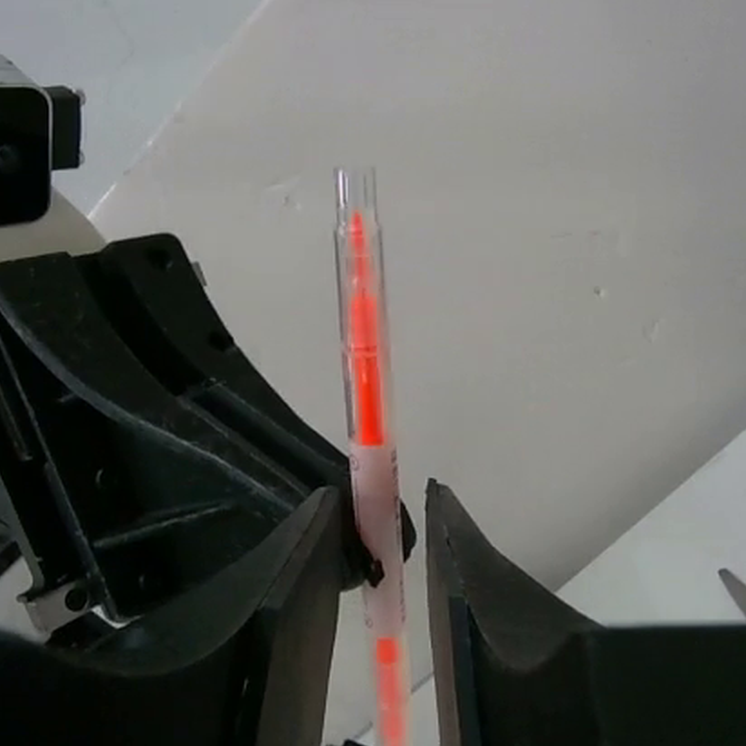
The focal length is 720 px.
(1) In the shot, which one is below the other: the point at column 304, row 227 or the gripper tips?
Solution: The gripper tips
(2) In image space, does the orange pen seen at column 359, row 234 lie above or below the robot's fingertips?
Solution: Above
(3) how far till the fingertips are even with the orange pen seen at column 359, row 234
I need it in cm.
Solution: 3.0 centimeters
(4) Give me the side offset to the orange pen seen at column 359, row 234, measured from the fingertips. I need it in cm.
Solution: Left: 0.4 centimeters
